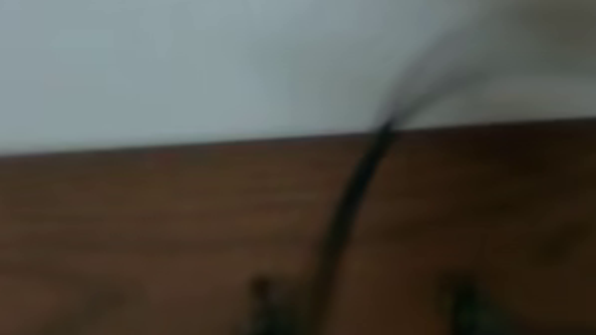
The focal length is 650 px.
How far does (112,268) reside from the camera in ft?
0.92

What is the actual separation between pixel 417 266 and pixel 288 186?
0.07m

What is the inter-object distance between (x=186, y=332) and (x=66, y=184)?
0.09 meters

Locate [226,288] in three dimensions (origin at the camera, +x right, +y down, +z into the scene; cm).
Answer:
(-2.8, 4.9, 27.0)

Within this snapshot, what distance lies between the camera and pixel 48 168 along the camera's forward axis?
302mm

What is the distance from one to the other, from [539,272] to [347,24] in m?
0.13

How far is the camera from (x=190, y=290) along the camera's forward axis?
0.891ft

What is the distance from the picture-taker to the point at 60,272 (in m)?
0.28

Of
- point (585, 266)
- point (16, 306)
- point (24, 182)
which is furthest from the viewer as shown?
point (24, 182)

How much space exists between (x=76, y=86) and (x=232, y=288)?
0.11 m

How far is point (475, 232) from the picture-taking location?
26.7cm

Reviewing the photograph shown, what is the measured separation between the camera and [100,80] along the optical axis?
11.04 inches

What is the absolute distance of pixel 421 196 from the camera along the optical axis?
10.89 inches

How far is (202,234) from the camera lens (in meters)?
0.28

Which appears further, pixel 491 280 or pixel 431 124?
pixel 431 124

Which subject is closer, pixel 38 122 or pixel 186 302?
pixel 186 302

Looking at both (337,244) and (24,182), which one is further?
(24,182)

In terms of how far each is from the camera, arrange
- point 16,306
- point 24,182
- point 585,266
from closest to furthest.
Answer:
point 585,266, point 16,306, point 24,182

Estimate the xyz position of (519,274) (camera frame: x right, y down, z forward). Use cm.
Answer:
(9.0, 4.3, 25.8)

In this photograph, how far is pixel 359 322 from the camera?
258 millimetres

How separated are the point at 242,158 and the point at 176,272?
2.22 inches

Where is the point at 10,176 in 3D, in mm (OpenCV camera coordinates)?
(-128, 4, 303)

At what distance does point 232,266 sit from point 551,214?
0.14 m
